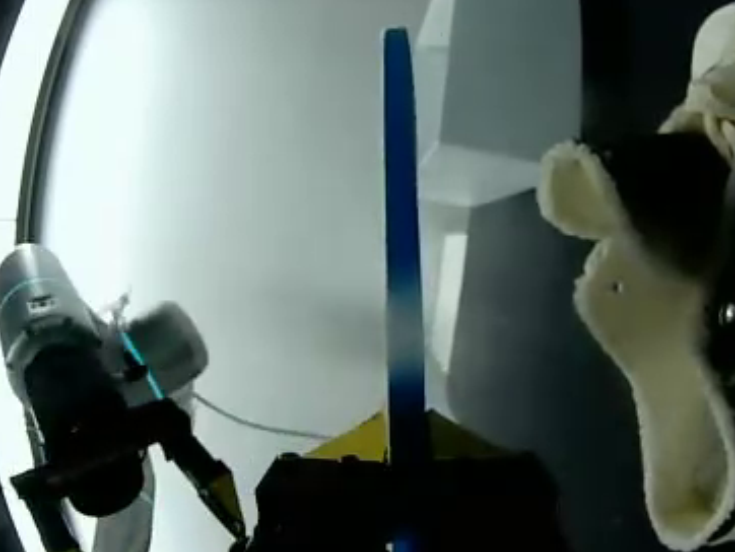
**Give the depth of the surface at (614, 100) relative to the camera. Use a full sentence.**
Relative to the camera, the surface at (614, 100) sits at a depth of 0.3m.

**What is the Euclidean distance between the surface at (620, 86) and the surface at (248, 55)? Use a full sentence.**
A straight line from the surface at (620, 86) to the surface at (248, 55) would be 1.6m long.

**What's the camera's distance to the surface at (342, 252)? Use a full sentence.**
The surface at (342, 252) sits 1.6m from the camera.

